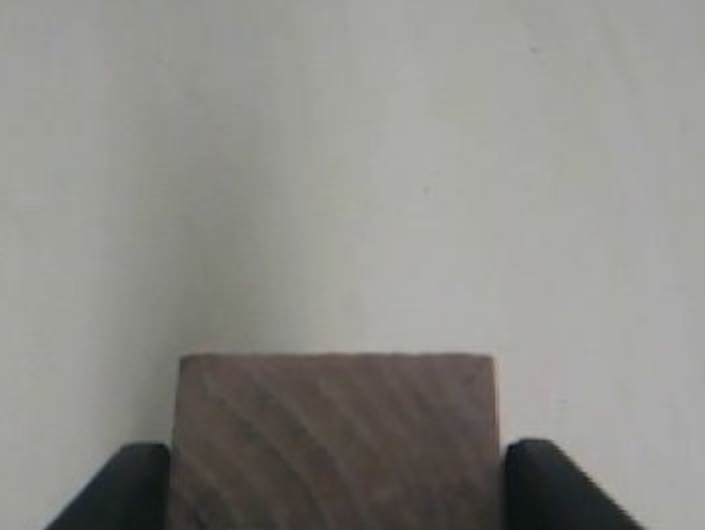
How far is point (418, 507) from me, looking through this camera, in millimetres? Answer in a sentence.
Along the camera's viewing axis, point (418, 507) is 108 mm out.
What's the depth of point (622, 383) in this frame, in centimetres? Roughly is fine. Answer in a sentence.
The camera sees point (622, 383) at a depth of 46 cm.
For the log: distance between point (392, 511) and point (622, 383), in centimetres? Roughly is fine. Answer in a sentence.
The vector from point (392, 511) to point (622, 383) has a length of 38 cm.
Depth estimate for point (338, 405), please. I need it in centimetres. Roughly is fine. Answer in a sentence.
Looking through the camera, point (338, 405) is about 11 cm away.
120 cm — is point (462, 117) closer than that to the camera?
yes
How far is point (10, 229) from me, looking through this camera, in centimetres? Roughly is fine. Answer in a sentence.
The camera sees point (10, 229) at a depth of 45 cm.
